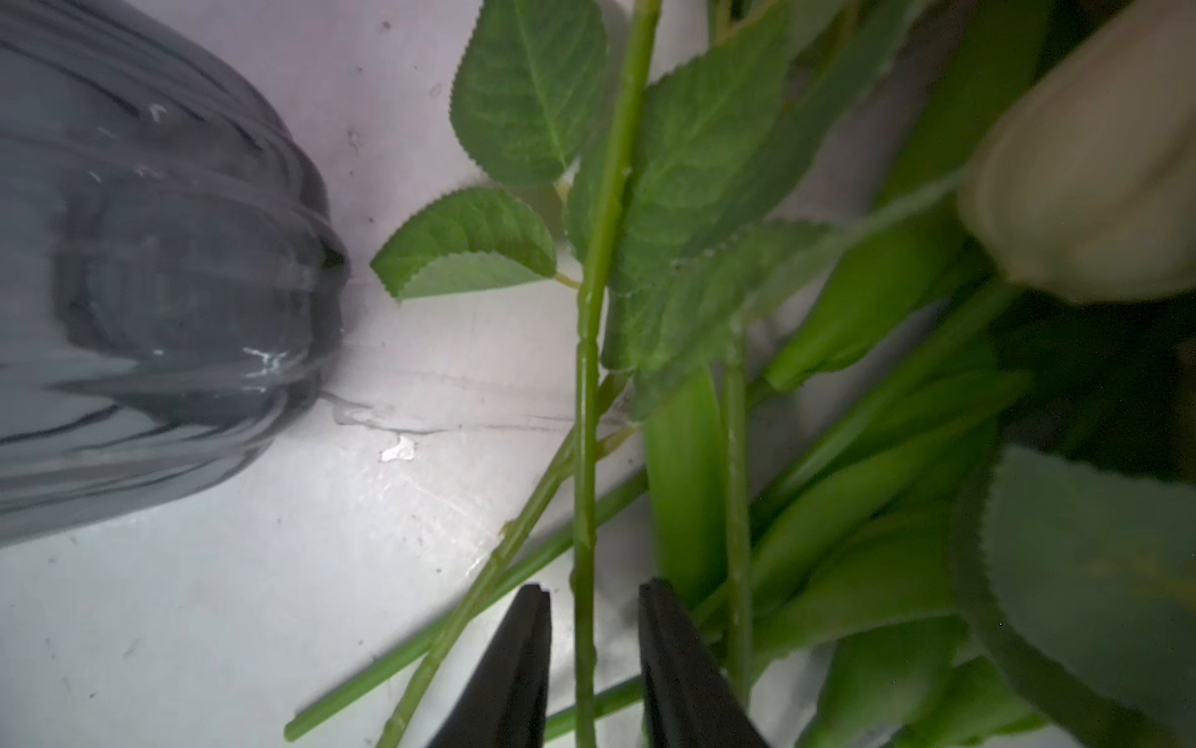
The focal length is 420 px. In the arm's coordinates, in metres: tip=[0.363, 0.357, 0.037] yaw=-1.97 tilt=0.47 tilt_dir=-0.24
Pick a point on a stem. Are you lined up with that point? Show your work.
Stem: pixel (583, 645)
Going straight down, the gripper lands at: (593, 604)
Gap right in the picture: about -0.002 m
Gap up in the picture: about -0.010 m
Picture right, in the arm's axes = (cos(yaw), sin(yaw)) = (cos(-1.97), sin(-1.97)) = (-0.389, -0.921)
Picture up, in the arm's axes = (-sin(yaw), cos(yaw)) = (0.921, -0.389)
Move = gap right * picture right + gap up * picture up = -0.002 * (-0.389, -0.921) + (-0.010) * (0.921, -0.389) = (-0.008, 0.006) m
Target = tip + move = (0.363, 0.357) + (-0.008, 0.006) = (0.355, 0.363) m
Distance to move = sqrt((-0.008)^2 + 0.006^2) = 0.010 m
Lined up (within 0.02 m)? 0.010 < 0.02, so yes
